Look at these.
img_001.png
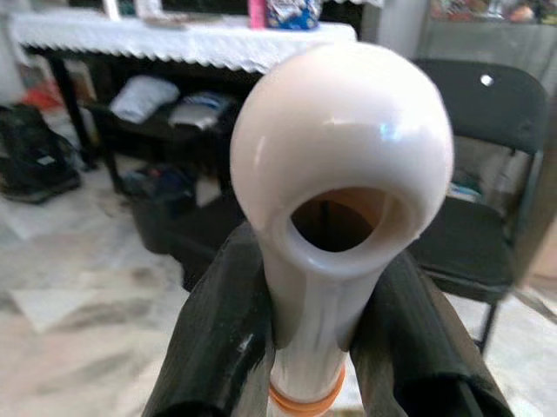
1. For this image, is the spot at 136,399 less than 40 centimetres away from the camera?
Nope
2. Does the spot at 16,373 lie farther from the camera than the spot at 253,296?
Yep
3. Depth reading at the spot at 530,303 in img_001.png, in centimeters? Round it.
112
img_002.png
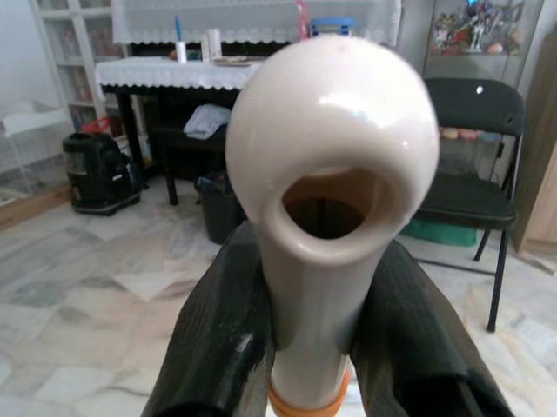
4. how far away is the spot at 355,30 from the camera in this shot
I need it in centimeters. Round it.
144
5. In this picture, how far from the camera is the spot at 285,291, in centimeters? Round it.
6
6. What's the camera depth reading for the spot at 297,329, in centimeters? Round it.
7
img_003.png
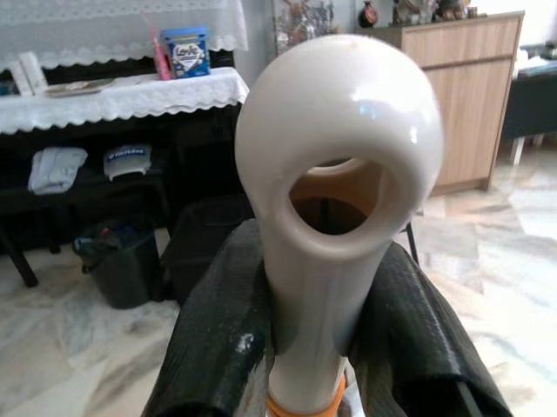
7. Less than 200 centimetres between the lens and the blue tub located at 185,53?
Yep
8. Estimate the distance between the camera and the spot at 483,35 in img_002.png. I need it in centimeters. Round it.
145
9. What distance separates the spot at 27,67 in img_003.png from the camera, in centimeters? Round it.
120
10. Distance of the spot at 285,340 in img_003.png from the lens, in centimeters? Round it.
8
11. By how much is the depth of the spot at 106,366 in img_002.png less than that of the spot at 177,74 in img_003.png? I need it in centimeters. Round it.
27
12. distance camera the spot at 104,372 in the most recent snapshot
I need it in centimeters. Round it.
103
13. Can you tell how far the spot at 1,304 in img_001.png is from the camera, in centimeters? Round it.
107
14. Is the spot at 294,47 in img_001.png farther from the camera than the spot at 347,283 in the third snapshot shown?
Yep
